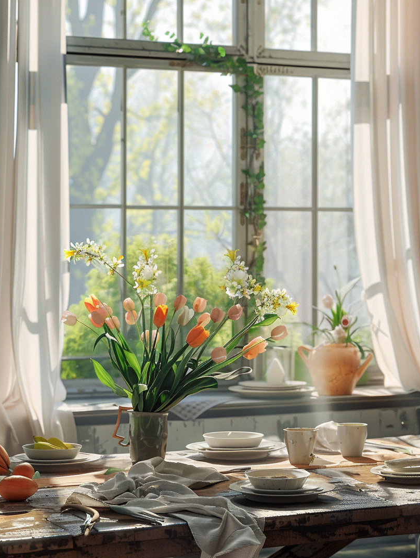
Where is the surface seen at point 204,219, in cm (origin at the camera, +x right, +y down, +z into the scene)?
(-3, -28, 336)

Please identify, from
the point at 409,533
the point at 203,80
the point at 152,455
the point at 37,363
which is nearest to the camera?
the point at 409,533

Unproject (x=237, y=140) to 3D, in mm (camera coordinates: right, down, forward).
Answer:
(128, -652, 3392)

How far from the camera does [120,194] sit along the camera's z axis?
127 inches

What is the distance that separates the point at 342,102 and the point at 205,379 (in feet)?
7.00

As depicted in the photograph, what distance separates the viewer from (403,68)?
341cm

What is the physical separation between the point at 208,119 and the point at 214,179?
0.28 metres

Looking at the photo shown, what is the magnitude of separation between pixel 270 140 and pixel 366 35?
660mm

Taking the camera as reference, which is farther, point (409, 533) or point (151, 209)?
point (151, 209)

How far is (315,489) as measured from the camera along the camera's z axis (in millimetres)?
1541

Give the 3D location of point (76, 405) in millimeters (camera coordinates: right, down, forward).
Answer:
(-556, 524, 3022)

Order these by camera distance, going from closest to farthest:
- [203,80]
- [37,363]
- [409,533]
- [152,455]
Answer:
[409,533] → [152,455] → [37,363] → [203,80]

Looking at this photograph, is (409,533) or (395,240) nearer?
(409,533)

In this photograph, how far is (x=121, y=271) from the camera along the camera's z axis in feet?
10.6

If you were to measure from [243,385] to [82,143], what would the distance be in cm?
129

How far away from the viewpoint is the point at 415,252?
3356 mm

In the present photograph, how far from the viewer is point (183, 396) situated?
190cm

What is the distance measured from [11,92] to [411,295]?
6.44 ft

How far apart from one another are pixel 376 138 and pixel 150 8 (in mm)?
1196

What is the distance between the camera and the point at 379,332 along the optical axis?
337 cm

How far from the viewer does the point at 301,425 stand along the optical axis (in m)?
3.20

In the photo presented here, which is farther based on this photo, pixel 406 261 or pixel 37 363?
pixel 406 261

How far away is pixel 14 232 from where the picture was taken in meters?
2.83
